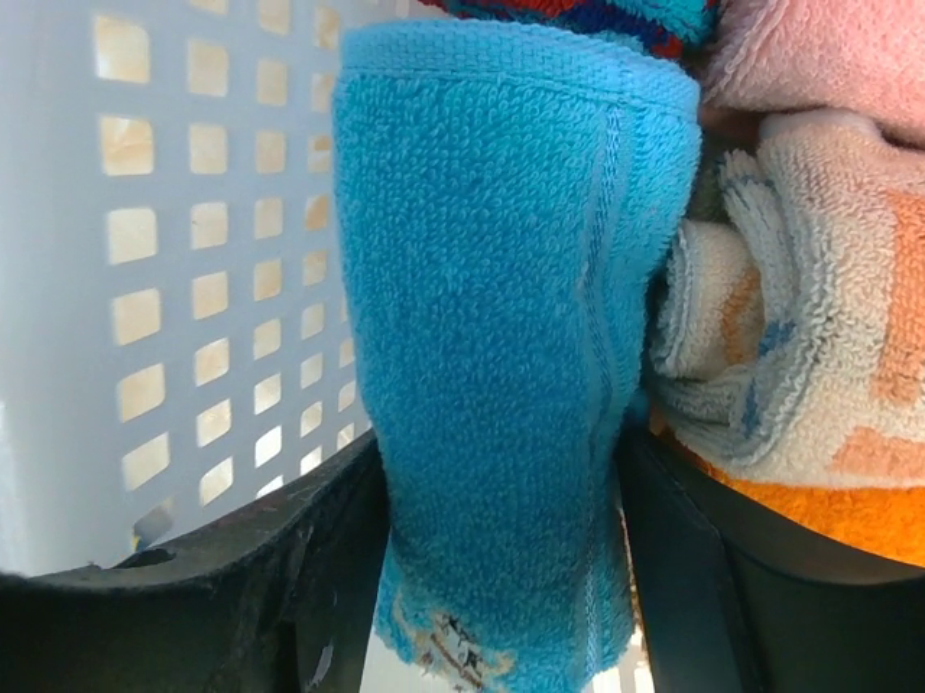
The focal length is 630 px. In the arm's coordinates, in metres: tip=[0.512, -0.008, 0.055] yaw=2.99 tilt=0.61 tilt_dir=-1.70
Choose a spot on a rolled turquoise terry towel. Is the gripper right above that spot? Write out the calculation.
Rolled turquoise terry towel: pixel (493, 289)
Where the gripper would land: (511, 436)
Offset right in the image ≈ -0.001 m
Offset up in the image ≈ 0.041 m
Image right, in the arm's axes = (cos(yaw), sin(yaw)) = (cos(2.99), sin(2.99)) = (-0.989, 0.151)
Image up, in the arm's axes = (-sin(yaw), cos(yaw)) = (-0.151, -0.989)
Move = offset right × image right + offset up × image up = -0.001 × (-0.989, 0.151) + 0.041 × (-0.151, -0.989) = (-0.005, -0.041) m
Goal = tip + move = (0.512, -0.008) + (-0.005, -0.041) = (0.507, -0.049) m
Length of the move = √((-0.005)² + (-0.041)²) = 0.041 m
Lined up (within 0.02 m)? 0.041 ≥ 0.02, so no
